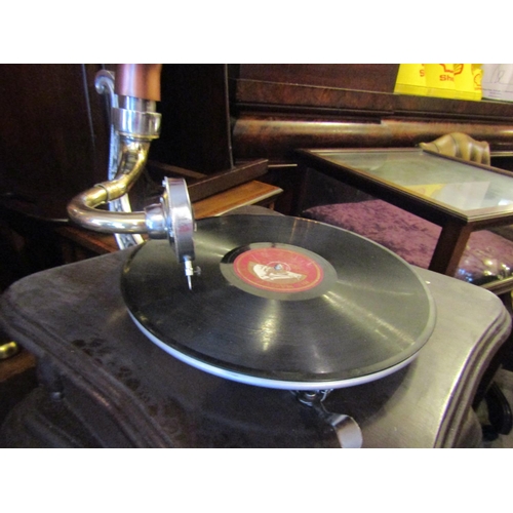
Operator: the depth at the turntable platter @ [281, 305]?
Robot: 363 mm
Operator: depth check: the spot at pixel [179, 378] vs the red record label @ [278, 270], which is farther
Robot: The red record label @ [278, 270]
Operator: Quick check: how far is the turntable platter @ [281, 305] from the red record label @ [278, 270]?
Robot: 54 mm
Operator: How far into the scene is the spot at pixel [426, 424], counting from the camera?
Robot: 326 mm
